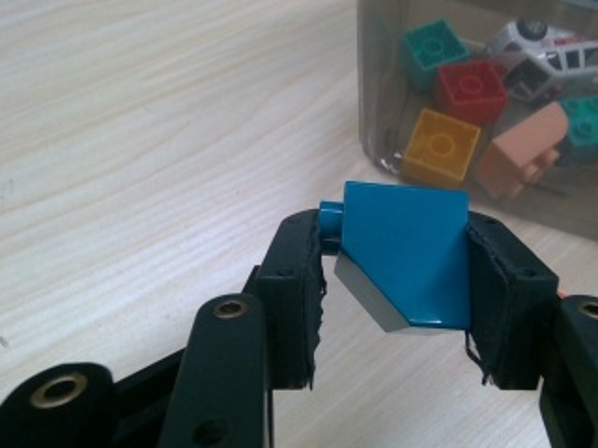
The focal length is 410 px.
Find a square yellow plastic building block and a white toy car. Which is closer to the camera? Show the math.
Square yellow plastic building block: at (441, 144), depth ≈ 18.5 cm
White toy car: at (546, 56), depth ≈ 12.4 cm
Comparison: 12.4 < 18.5
Closer: white toy car
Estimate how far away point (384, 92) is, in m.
0.172
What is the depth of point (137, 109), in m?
0.242
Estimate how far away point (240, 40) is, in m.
0.274
